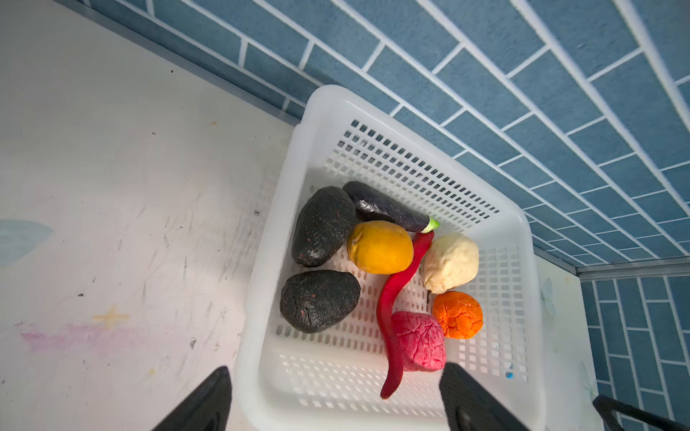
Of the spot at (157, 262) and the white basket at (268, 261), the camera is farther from the spot at (157, 262).
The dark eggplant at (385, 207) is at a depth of 12.0 in.
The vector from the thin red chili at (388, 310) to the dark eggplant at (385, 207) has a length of 4.6 in.
